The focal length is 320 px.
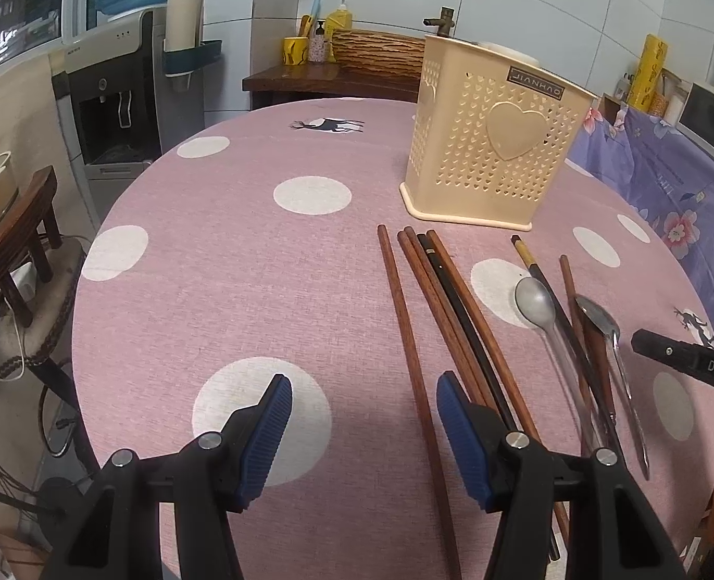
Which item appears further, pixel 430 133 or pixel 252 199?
pixel 252 199

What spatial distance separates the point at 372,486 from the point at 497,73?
10.36 inches

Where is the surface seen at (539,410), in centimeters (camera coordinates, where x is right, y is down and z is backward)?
(10.9, 7.1, -15.8)

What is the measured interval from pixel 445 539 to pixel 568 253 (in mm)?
285

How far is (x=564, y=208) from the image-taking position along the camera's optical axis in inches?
13.62

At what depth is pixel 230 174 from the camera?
301 mm

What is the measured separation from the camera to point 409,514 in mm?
118

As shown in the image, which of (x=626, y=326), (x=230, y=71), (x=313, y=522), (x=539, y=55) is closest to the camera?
(x=313, y=522)

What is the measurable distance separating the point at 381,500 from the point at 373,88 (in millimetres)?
836

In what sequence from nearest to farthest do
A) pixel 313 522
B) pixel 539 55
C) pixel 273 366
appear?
pixel 313 522
pixel 273 366
pixel 539 55

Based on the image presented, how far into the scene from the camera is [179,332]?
0.560 ft

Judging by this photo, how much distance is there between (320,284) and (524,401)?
149mm

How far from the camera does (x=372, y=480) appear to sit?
0.421ft

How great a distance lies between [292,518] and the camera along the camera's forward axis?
0.369 feet

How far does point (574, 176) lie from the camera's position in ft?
1.483

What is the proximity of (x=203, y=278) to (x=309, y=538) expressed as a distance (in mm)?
172

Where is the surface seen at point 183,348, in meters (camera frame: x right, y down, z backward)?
(-0.101, 0.033, -0.164)

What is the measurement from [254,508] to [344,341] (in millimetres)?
104

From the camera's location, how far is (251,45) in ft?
2.224

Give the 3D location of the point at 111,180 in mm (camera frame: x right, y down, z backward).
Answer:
(-724, -324, -692)

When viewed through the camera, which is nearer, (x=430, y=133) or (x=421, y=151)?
(x=430, y=133)

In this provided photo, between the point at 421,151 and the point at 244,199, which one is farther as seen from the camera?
the point at 244,199

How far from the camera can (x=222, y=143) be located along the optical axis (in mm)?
358
